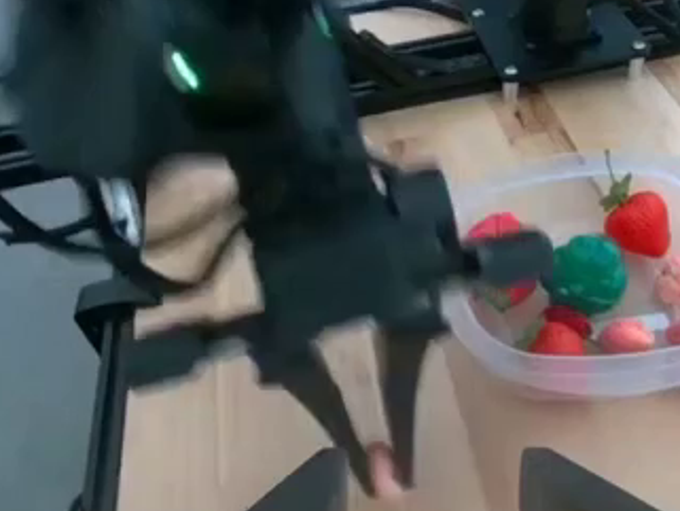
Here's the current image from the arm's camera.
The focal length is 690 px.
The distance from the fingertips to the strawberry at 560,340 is 279 millimetres.
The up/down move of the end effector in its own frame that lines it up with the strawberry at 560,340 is 69 millimetres down.
